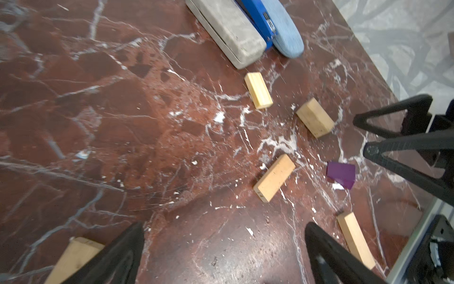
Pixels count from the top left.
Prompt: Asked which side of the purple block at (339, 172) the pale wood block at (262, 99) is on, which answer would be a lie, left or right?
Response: Right.

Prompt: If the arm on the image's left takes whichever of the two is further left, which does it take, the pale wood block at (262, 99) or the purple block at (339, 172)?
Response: The pale wood block.

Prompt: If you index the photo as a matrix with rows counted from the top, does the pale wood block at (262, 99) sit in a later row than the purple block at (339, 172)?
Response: No.

